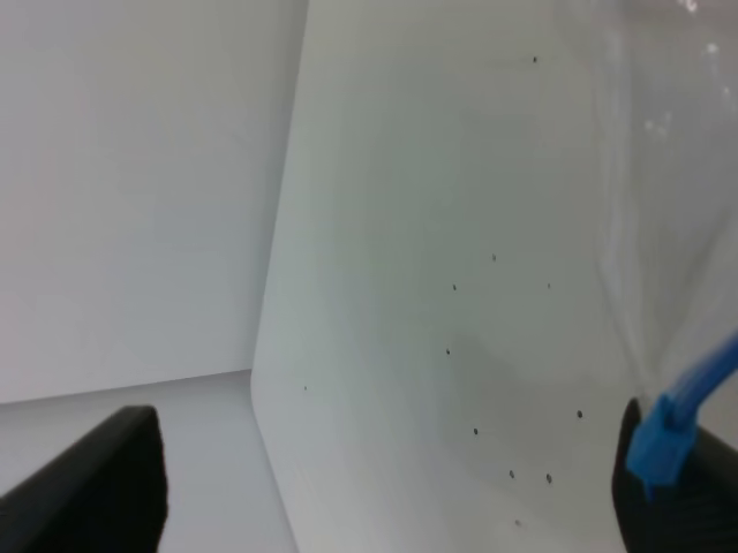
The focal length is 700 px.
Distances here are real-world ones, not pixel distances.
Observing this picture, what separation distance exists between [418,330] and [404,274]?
0.104 ft

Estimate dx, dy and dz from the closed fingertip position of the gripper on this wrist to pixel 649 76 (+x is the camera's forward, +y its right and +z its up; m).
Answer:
(0.093, 0.081, 0.093)

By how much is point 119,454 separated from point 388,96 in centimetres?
30.4

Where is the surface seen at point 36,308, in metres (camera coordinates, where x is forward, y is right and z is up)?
(0.581, -0.279, -0.023)

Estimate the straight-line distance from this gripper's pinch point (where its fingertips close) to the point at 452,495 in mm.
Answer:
257

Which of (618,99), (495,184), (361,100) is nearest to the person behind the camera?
(618,99)

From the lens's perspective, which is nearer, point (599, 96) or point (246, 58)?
point (599, 96)

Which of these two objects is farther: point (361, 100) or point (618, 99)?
point (361, 100)

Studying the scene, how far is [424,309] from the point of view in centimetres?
36.3

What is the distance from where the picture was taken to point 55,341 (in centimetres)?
61.4

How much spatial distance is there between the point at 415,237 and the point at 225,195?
0.23 meters

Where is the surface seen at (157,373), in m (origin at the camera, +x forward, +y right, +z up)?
(0.677, -0.210, -0.090)

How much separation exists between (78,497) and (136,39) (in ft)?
1.36

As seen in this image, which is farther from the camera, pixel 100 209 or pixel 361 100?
pixel 100 209

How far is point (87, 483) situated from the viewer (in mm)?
91

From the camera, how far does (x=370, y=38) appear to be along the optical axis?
38.3 cm

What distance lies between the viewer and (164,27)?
44.5 cm

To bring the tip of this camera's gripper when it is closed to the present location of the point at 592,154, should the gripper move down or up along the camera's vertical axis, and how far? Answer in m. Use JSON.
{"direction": "up", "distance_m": 0.073}

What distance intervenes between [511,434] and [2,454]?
21.40 inches

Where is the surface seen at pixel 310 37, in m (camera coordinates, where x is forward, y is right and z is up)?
(0.464, -0.043, 0.161)

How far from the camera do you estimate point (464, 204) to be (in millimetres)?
315

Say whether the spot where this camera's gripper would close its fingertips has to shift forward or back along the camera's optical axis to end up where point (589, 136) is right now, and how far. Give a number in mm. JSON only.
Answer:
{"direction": "forward", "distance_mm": 117}

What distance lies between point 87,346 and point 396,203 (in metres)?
0.38

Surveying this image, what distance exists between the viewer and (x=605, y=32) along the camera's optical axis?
22.8 centimetres

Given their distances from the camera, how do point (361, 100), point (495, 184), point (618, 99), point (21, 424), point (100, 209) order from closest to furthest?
point (618, 99), point (495, 184), point (361, 100), point (100, 209), point (21, 424)

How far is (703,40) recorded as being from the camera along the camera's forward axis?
198 mm

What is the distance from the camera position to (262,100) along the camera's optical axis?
501 millimetres
